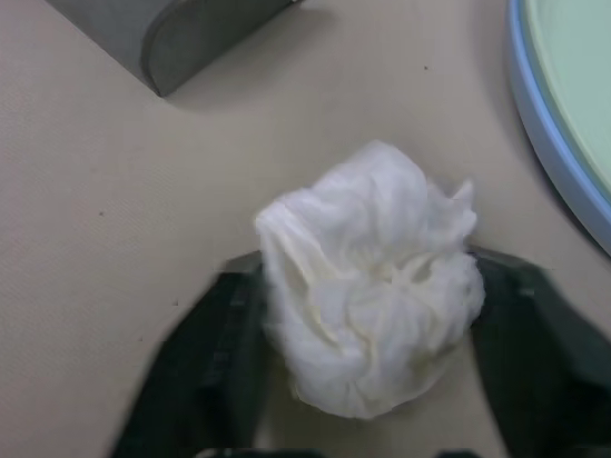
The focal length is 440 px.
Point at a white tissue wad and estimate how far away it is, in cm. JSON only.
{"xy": [372, 272], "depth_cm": 8.3}
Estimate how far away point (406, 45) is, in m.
0.131
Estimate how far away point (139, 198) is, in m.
0.104
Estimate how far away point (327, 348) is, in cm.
7.6
